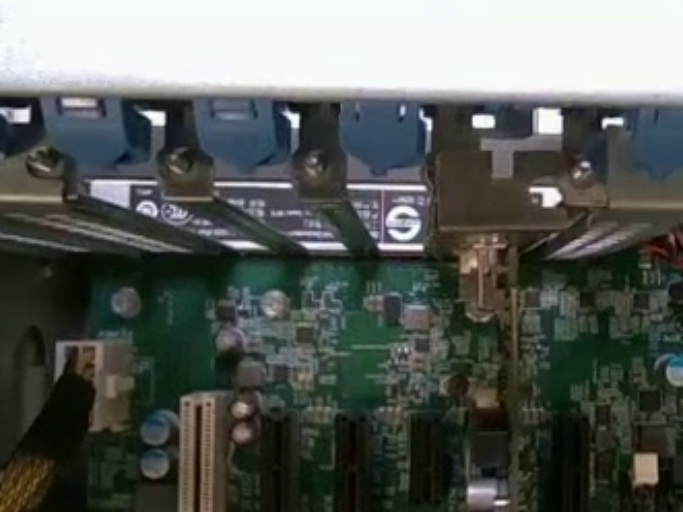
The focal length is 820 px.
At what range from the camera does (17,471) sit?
171 millimetres

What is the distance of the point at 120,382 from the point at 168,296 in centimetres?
3.0

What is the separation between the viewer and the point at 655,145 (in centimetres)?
11.1

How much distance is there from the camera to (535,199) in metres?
0.127

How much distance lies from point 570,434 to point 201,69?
0.555ft

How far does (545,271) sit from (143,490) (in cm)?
12.8

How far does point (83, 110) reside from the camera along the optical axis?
0.116 m

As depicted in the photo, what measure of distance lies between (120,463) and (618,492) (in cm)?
14.1

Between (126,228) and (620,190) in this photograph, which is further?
(126,228)

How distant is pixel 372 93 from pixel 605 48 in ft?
0.081

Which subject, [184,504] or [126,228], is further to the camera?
[184,504]

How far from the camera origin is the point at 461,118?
0.405 feet

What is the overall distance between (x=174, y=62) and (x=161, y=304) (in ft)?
0.531

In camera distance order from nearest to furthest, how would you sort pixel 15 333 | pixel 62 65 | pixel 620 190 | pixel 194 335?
1. pixel 62 65
2. pixel 620 190
3. pixel 15 333
4. pixel 194 335

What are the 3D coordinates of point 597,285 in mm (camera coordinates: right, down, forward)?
(74, 9, 228)

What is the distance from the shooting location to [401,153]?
0.117 metres

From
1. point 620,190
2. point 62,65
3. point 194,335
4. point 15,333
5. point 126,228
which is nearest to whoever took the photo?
point 62,65

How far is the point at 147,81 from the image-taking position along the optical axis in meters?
0.086

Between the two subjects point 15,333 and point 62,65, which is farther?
point 15,333

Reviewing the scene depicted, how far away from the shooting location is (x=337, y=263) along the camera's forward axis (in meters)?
0.236

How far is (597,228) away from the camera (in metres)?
0.140

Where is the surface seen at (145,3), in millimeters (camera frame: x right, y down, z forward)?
(-19, -25, 86)

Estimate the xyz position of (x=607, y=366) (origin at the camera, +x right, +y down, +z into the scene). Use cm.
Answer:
(7.7, 3.2, 22.5)
